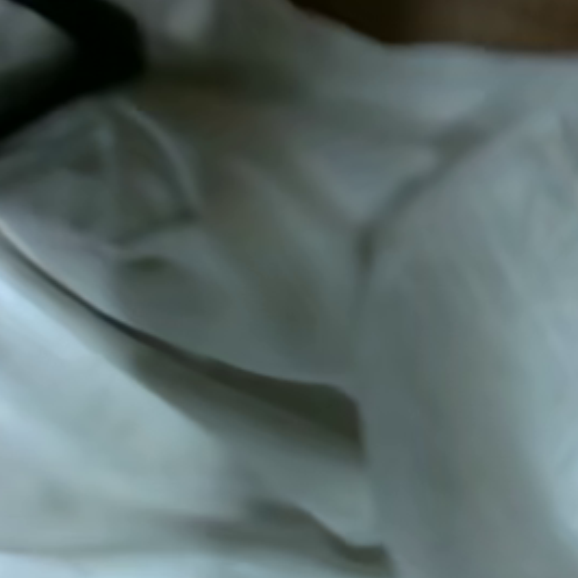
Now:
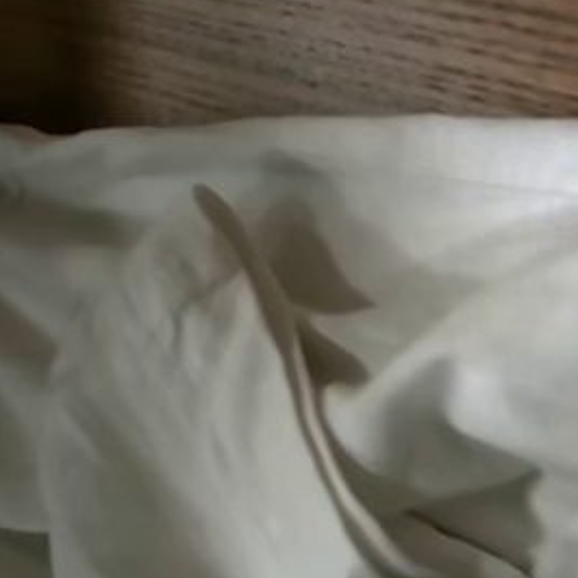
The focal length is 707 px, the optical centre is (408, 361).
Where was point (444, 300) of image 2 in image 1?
out of view
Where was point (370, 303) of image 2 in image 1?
out of view
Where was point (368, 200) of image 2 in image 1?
out of view
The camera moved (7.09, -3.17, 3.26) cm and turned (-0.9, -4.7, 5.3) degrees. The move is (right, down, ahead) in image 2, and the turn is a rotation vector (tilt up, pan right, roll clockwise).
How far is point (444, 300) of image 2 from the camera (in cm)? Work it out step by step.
Match in image 1: out of view, so can't triangulate
Depth by eye: about 10.8 cm
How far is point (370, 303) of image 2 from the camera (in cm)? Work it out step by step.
Match in image 1: out of view, so can't triangulate
Depth by eye: about 11.5 cm
